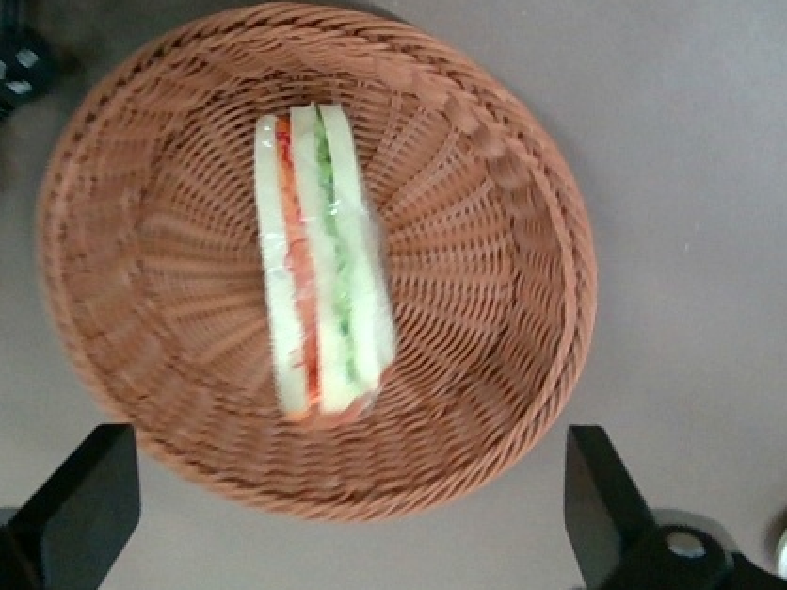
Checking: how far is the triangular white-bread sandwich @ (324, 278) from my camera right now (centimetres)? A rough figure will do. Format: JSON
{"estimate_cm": 32}
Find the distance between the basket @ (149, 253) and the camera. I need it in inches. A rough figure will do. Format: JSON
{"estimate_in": 17}
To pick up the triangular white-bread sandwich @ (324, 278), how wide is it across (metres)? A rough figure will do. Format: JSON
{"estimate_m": 0.05}
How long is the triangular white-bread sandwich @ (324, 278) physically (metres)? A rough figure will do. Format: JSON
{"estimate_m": 0.15}
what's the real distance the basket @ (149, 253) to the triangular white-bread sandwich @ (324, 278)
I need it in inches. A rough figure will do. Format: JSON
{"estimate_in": 6}
